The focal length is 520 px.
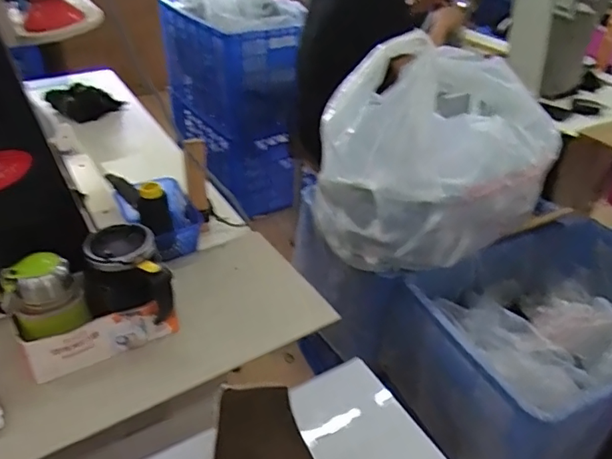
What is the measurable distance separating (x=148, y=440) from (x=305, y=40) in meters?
1.496

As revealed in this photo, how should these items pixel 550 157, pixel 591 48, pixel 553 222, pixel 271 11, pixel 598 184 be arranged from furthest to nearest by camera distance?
pixel 271 11
pixel 598 184
pixel 591 48
pixel 553 222
pixel 550 157

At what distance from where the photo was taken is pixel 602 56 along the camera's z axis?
1.714 meters

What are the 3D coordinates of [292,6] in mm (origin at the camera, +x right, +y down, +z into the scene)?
(-62, -1019, 2381)

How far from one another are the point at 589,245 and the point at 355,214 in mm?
666

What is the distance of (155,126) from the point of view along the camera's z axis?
1.214 metres

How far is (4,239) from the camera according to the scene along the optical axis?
0.632 m

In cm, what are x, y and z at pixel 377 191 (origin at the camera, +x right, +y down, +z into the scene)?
(13.7, -7.2, 100.2)

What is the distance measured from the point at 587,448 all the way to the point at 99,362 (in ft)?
2.832

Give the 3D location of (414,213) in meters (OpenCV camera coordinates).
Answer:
(0.213, -0.031, 1.023)

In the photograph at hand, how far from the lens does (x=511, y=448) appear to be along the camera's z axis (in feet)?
2.961

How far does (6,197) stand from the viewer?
0.596m

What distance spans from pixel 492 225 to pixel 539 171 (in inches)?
6.05

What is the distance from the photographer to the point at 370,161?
3.427 feet

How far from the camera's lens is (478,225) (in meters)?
1.089

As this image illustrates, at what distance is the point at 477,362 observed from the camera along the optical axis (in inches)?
37.87

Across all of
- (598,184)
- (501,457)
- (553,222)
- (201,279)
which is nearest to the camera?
(201,279)

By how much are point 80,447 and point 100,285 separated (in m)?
0.275

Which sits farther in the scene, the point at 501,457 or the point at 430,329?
the point at 430,329

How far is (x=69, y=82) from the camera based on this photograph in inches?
54.43

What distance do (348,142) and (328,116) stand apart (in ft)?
0.405

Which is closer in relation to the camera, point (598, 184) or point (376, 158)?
point (376, 158)

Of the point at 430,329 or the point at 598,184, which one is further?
the point at 598,184
